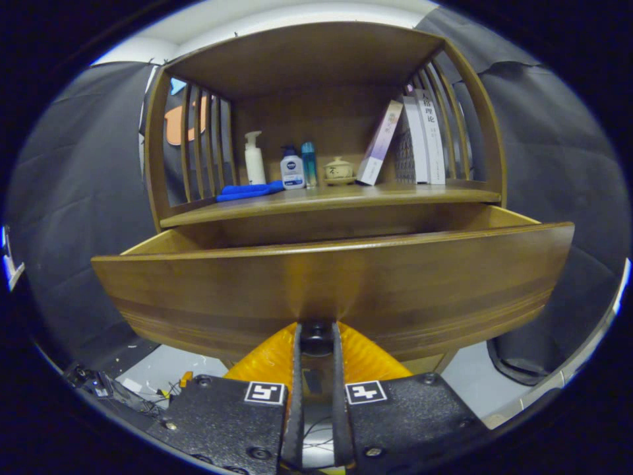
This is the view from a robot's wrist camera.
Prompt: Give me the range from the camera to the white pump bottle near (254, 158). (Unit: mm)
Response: It's 499 mm away.

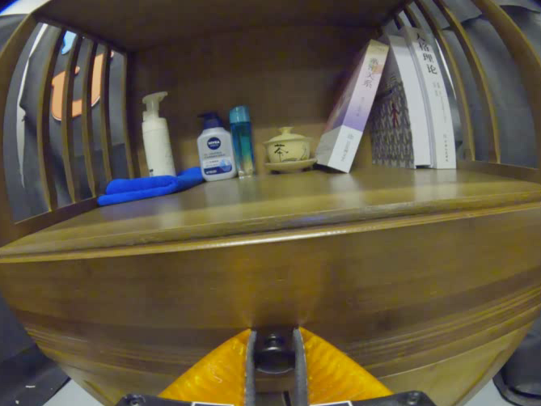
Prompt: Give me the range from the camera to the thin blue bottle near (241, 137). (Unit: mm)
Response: It's 430 mm away.

